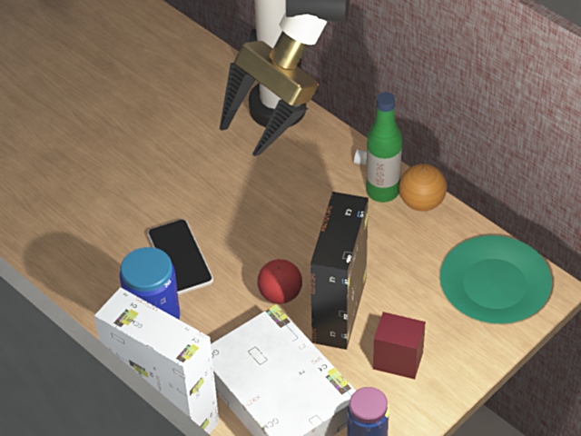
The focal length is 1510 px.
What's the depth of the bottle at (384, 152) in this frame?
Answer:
2.55 m.
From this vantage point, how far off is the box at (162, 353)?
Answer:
2.17 m.
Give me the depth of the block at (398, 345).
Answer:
2.35 m.
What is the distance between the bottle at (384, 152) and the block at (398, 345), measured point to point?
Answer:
0.37 m.
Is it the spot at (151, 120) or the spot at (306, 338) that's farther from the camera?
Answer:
The spot at (151, 120).
